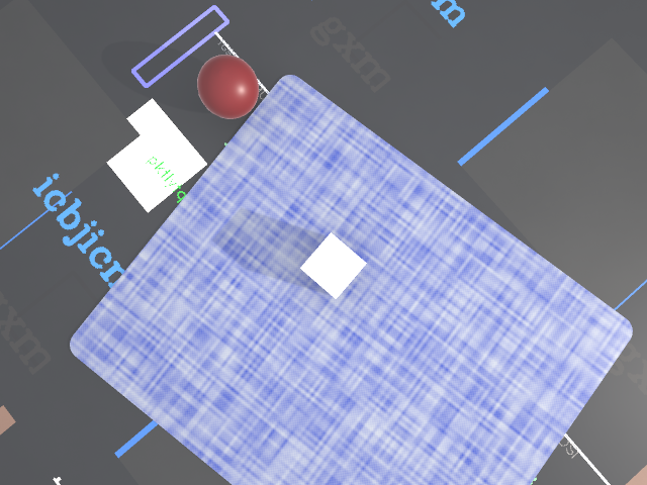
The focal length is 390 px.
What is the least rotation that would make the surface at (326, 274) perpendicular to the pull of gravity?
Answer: 0°
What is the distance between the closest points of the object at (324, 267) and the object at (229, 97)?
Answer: 9.9 centimetres
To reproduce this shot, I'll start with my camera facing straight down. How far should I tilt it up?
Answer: 5°
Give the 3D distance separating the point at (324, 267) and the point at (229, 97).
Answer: 12.1 centimetres
